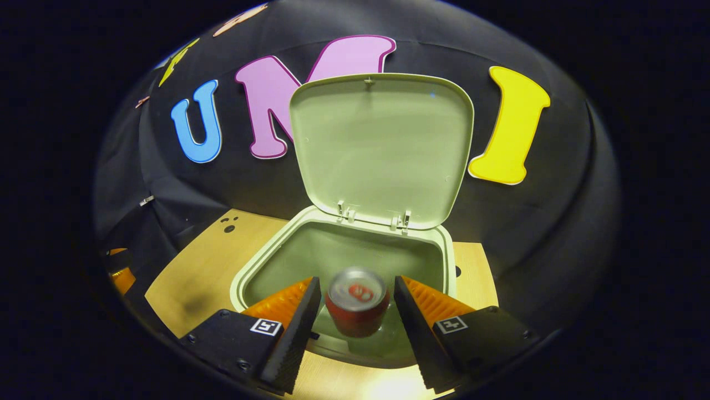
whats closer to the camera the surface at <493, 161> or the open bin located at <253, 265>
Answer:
the open bin located at <253, 265>
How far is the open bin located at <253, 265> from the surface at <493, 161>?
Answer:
43.1 cm
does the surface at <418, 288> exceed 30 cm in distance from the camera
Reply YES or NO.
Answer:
NO
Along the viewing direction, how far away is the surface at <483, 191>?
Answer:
32.0 cm
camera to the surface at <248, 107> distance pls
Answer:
28.4 cm
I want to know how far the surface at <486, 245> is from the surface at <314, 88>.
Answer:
63.8 cm
